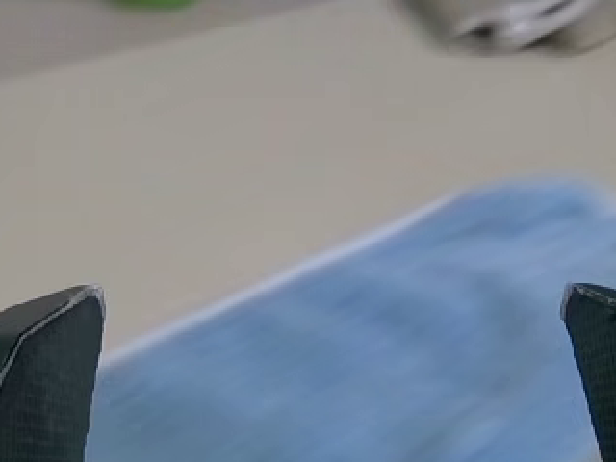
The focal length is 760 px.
pixel (418, 208)/pixel (395, 368) closer to camera: pixel (395, 368)
pixel (376, 256) camera depth: 277 millimetres
camera range to pixel (278, 459): 184 millimetres
farther item, pixel (470, 253) vs pixel (322, 410): pixel (470, 253)
lens-to-pixel (333, 303) distance: 244 millimetres
measured distance pixel (322, 410) to pixel (470, 253): 107 millimetres
spatial distance pixel (395, 368) to pixel (376, 256): 65 millimetres
pixel (278, 459) / pixel (418, 208) distance: 160 millimetres
